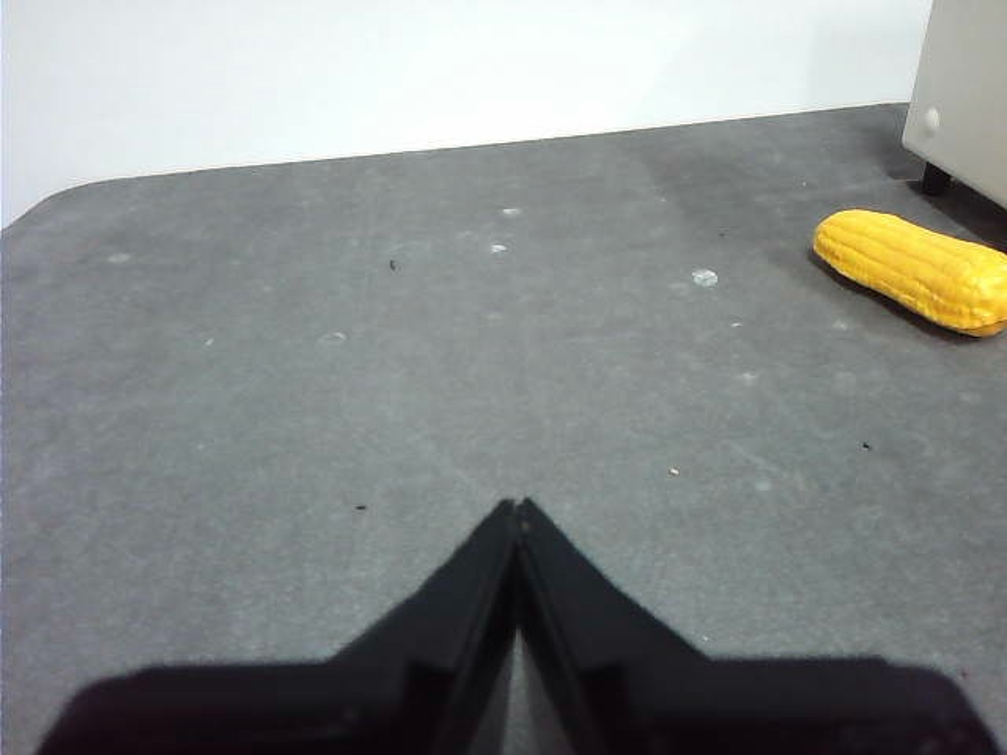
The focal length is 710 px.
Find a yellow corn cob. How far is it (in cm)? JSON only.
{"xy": [949, 279], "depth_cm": 35.8}
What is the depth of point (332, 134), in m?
0.713
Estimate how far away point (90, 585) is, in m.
0.272
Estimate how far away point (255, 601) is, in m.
0.260
